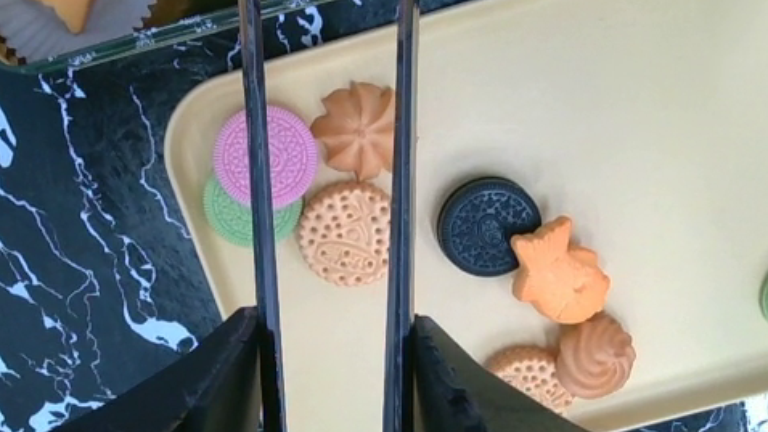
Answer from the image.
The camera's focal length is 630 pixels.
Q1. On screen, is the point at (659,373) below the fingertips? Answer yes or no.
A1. Yes.

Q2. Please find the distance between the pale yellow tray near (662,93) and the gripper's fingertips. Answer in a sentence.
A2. That's about 8.2 in.

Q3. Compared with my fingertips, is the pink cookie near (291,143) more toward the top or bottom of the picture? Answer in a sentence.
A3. The pink cookie near (291,143) is closer to the top edge than the fingertips.

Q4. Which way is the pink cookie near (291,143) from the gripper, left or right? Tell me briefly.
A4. My answer: left.

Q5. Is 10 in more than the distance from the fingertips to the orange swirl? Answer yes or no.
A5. Yes.

